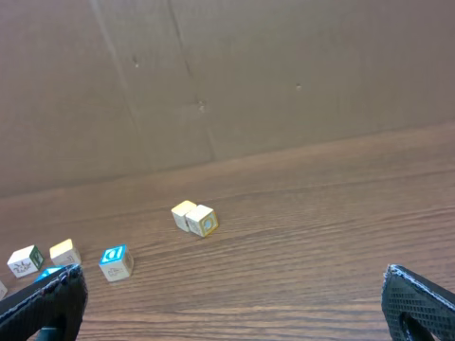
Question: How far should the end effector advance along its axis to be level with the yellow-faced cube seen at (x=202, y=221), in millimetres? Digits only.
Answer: 276

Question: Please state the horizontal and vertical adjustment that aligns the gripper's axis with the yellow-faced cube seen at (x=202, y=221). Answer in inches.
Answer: left: 1.7; down: 6.5

